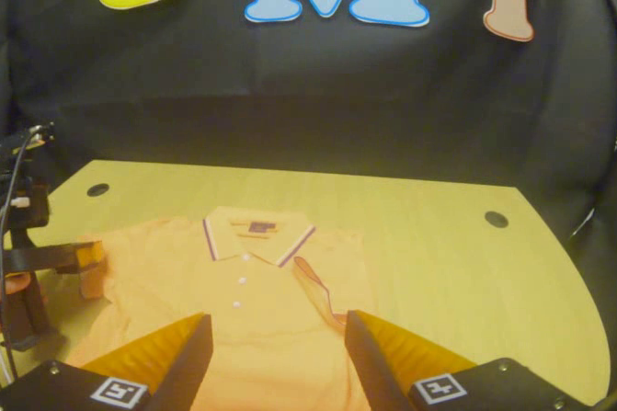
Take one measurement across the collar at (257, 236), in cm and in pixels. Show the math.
True size ≈ 15.5 cm
Edges: (205, 232), (305, 240)
Size in the image = √((305 - 205)² + (240 - 232)²) = 100 px
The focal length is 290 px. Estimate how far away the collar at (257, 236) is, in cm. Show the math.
Depth = focal length · true size / size in the image = 290 · 15.5 / 100 = 45.0 cm
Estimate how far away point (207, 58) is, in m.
0.530
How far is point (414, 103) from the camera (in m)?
0.517
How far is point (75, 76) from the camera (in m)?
0.583
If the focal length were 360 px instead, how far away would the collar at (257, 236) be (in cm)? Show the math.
Depth = focal length · true size / size in the image = 360 · 15.5 / 100 = 55.8 cm
